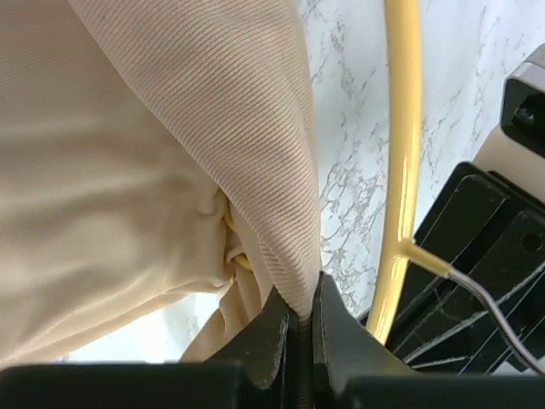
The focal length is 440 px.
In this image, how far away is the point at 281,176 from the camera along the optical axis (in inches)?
5.19

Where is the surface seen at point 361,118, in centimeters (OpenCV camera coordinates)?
(6.7, -6.5, 32.5)

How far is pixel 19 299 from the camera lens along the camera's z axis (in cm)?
21.4

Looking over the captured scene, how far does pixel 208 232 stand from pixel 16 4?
0.13 metres

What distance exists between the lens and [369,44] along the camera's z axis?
0.971ft

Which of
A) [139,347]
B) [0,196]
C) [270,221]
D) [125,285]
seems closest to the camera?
[270,221]

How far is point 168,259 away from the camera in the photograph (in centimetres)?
24.7

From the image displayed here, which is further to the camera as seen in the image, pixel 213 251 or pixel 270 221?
pixel 213 251

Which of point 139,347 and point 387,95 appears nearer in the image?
point 139,347

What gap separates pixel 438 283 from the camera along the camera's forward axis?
0.606 ft

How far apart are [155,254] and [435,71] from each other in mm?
272

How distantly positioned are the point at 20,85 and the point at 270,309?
147mm

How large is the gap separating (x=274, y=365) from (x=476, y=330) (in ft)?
0.52

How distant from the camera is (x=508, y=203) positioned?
0.601ft

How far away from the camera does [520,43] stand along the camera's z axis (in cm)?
43.6

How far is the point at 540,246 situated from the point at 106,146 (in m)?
0.20

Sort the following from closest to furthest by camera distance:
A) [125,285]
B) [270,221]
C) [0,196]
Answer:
[270,221] < [0,196] < [125,285]

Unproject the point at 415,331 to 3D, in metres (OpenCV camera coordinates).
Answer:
(0.061, 0.055, 0.179)

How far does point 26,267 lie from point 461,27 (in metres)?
0.35

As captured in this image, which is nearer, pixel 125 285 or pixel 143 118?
pixel 143 118

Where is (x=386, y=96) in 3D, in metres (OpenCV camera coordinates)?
(0.088, -0.083, 0.333)

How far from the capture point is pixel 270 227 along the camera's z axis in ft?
0.41

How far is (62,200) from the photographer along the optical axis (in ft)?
0.69
